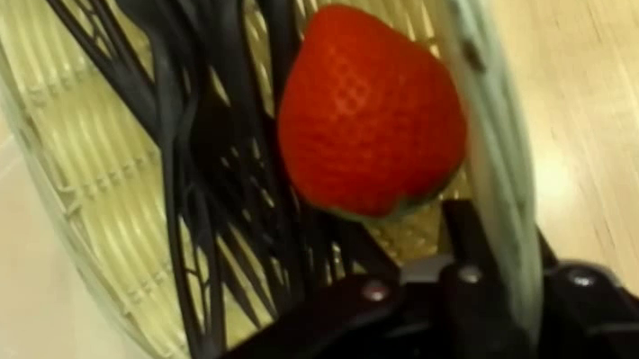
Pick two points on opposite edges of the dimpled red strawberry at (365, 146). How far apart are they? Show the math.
Physical size ≈ 4.6 cm
Opposite edges: (342, 213), (405, 35)
Size in pixels = √((405 − 342)² + (213 − 35)²) = 189 px
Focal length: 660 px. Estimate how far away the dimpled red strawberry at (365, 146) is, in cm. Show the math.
Distance from the camera = focal length × physical size ÷ size in pixels = 660 × 4.6 ÷ 189 = 16.1 cm
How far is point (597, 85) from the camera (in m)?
0.382
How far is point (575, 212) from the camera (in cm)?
36.5
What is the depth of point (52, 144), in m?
0.220
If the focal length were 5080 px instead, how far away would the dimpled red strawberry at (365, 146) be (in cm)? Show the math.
Distance from the camera = focal length × physical size ÷ size in pixels = 5080 × 4.6 ÷ 189 = 123.6 cm
